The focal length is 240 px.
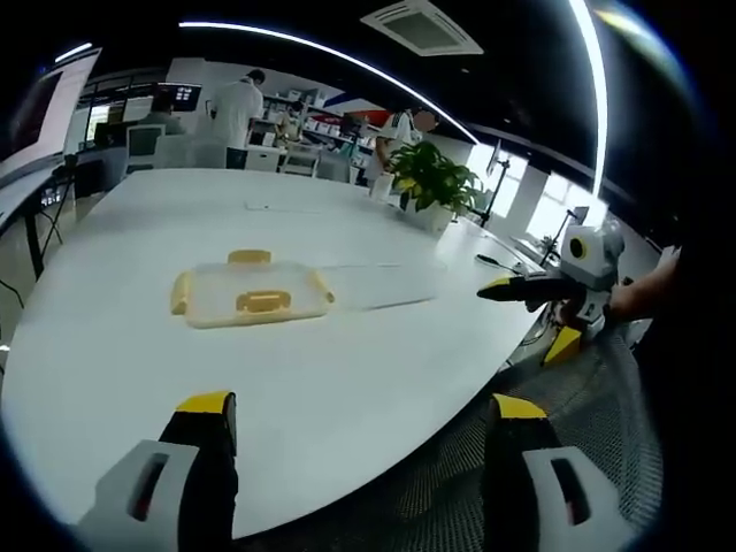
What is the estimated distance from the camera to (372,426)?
0.186m

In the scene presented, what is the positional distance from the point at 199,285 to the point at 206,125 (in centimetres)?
263.5

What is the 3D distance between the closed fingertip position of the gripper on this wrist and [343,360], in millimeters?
123

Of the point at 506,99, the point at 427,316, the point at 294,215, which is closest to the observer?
the point at 427,316

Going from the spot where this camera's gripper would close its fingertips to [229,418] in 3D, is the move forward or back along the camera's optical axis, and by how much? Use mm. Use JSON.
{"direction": "back", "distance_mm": 46}

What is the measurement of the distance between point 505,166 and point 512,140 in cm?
413.0

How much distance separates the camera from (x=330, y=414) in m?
0.184

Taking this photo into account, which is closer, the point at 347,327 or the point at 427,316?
the point at 347,327

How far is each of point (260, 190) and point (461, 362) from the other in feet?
2.432

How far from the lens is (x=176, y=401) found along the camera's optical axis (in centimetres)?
13.4

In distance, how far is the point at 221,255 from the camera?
32.6 centimetres

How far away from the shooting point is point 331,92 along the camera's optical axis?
461.6 centimetres

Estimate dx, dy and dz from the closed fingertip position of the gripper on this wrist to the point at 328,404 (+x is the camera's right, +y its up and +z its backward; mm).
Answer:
(-29, -54, -68)

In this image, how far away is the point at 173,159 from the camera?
34.41 inches

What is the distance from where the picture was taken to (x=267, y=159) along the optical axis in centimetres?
264.9

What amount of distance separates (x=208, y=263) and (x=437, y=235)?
2.605 feet

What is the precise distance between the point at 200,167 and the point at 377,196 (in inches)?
40.40

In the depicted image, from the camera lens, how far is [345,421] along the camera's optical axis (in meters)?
0.183

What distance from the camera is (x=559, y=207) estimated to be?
4.142 meters

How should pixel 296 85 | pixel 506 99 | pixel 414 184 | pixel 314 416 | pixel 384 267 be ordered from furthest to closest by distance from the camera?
pixel 296 85
pixel 506 99
pixel 414 184
pixel 384 267
pixel 314 416

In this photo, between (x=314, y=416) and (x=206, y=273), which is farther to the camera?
(x=206, y=273)

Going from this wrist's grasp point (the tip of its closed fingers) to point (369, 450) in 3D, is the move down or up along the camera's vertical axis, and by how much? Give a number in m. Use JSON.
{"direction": "down", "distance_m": 0.083}

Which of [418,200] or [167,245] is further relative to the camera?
[418,200]

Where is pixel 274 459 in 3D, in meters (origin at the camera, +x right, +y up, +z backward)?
(-0.065, -0.126, -0.134)

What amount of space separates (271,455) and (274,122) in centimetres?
608.7

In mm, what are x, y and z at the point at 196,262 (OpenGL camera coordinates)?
(-244, 32, -290)

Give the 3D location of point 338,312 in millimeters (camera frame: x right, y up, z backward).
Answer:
(-33, -35, -309)
